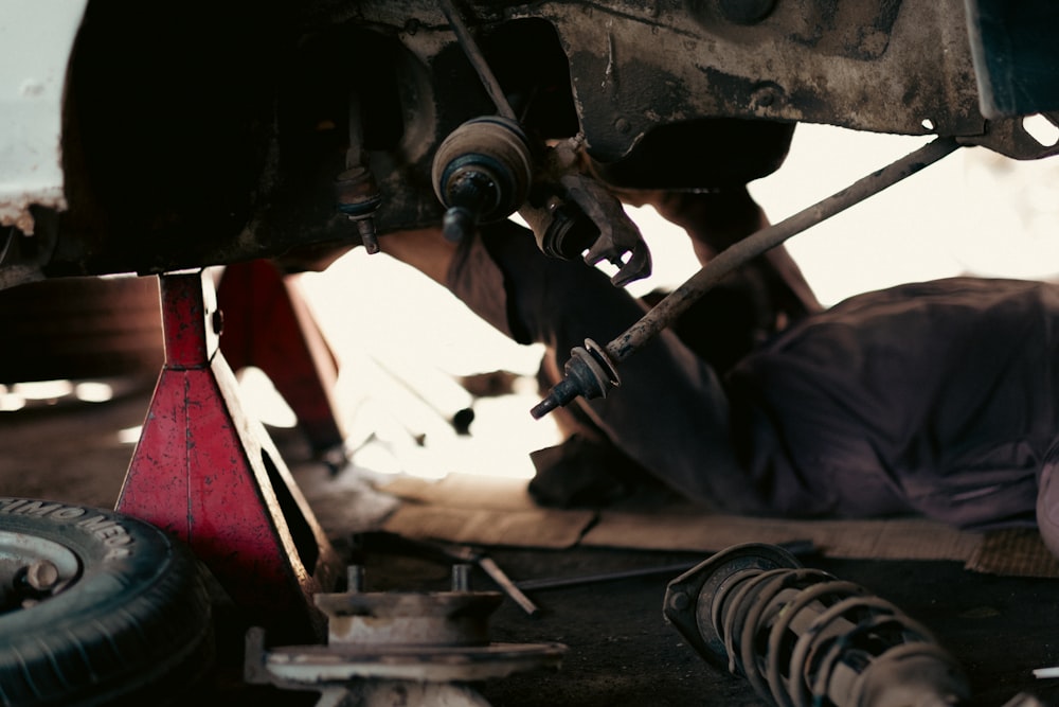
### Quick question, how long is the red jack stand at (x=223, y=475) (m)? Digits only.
0.35

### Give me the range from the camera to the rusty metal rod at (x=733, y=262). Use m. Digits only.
1.43

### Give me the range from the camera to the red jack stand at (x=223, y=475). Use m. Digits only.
1.53

